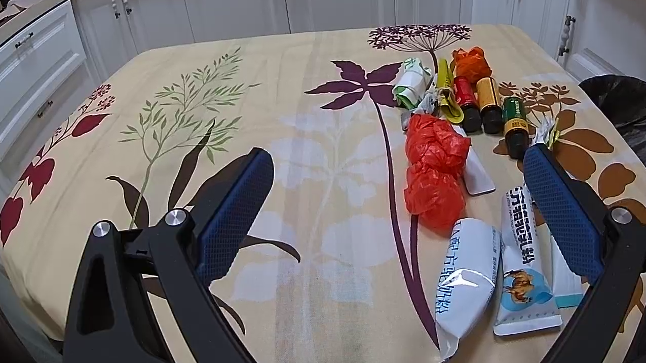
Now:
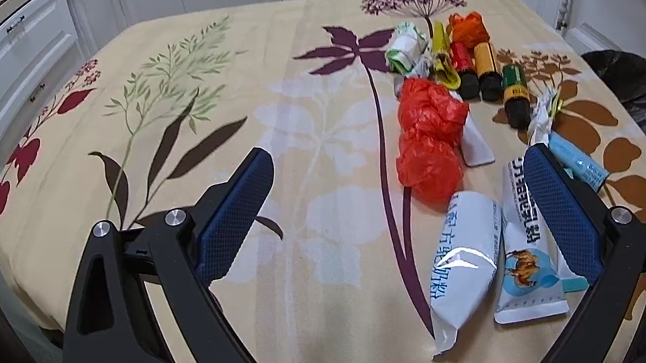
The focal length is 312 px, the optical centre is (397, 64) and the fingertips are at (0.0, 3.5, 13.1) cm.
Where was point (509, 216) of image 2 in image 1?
[507, 240]
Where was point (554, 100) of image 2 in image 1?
[551, 131]
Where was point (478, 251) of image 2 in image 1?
[479, 271]
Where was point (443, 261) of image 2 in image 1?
[446, 280]
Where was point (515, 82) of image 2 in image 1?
[514, 115]
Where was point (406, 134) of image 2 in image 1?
[413, 167]
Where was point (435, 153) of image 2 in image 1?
[440, 185]
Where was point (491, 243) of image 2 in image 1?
[490, 264]
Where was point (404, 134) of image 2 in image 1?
[411, 167]
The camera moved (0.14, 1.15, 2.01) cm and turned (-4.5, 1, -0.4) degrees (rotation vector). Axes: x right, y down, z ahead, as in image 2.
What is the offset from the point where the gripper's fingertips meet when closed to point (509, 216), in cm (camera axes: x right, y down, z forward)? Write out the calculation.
In image 1: (507, 240)
Lens distortion: too large to triangulate
Depth ≈ 15.9 cm
Right of the camera ≈ 6.6 cm
Down from the camera ≈ 9.0 cm
From the fingertips = (right, down, depth) - fingertips = (6.6, 9.0, 15.9) - (0.0, 3.5, 13.1) = (6.6, 5.5, 2.8) cm
Between the fingers? no
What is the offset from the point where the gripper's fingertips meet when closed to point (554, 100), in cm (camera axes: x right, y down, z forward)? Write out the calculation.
In image 1: (551, 131)
Lens distortion: too large to triangulate
Depth ≈ 24.4 cm
Right of the camera ≈ 13.5 cm
Down from the camera ≈ 3.1 cm
From the fingertips = (right, down, depth) - fingertips = (13.5, 3.1, 24.4) - (0.0, 3.5, 13.1) = (13.5, -0.4, 11.3) cm
Between the fingers? no
